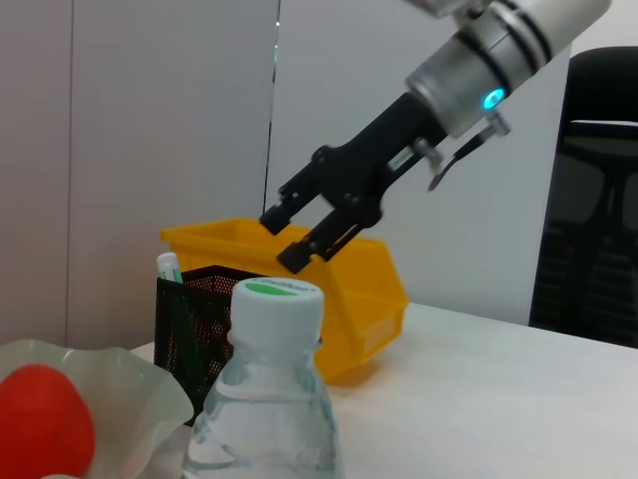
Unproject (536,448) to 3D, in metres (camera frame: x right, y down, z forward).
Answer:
(0.169, 0.162, 0.513)

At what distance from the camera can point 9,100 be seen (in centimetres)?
53.6

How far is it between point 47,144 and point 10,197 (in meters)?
0.06

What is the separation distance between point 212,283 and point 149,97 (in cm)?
25.0

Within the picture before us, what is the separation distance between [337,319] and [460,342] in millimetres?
245

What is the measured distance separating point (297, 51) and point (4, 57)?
0.48 meters

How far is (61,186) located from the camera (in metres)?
0.60

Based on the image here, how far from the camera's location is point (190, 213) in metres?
0.80

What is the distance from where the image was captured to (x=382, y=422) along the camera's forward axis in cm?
53.4

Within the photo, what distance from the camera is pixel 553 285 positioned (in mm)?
1738

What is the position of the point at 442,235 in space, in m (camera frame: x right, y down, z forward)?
(0.172, -0.006, 0.918)

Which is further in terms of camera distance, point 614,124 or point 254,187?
point 614,124

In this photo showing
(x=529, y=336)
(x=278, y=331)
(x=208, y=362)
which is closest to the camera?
(x=278, y=331)

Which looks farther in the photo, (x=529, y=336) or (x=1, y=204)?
(x=529, y=336)

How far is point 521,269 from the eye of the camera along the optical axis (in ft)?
2.92

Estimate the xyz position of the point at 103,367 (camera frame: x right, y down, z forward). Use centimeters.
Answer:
(-15.6, 9.3, 47.9)

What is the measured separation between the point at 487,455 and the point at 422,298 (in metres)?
0.45

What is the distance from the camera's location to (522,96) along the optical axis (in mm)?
860

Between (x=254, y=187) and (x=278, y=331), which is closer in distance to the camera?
(x=278, y=331)

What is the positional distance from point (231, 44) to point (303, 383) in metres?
0.69

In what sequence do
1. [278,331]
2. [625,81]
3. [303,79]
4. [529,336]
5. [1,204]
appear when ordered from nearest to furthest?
[278,331]
[1,204]
[529,336]
[303,79]
[625,81]

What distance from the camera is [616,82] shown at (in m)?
1.67

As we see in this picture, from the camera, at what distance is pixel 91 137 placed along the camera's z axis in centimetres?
62.6
